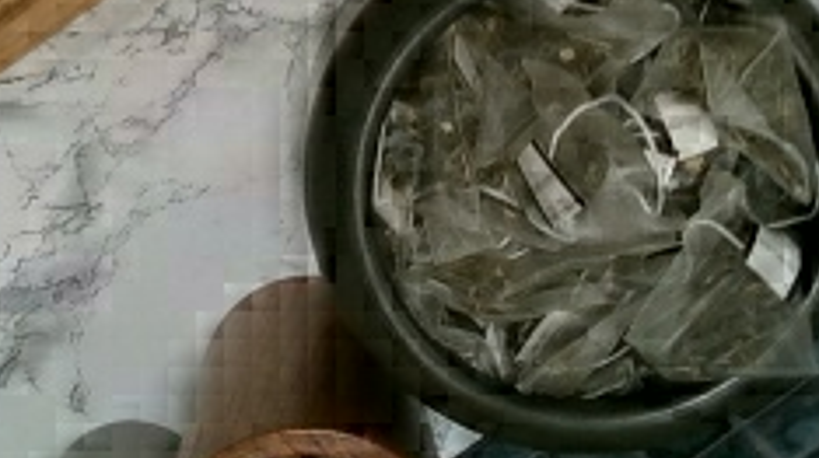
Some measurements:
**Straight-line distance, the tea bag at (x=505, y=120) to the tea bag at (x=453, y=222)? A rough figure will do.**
~0.04 m

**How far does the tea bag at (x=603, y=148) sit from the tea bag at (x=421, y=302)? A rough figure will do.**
~0.08 m

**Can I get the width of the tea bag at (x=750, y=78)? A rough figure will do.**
~0.02 m

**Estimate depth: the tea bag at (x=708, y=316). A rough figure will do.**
~0.29 m

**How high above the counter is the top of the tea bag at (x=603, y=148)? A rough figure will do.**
~0.19 m

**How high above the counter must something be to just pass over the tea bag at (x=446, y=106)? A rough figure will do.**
~0.14 m

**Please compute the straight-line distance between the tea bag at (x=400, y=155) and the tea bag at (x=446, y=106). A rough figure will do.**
~0.02 m

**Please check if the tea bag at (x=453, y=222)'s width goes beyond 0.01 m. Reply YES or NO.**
YES

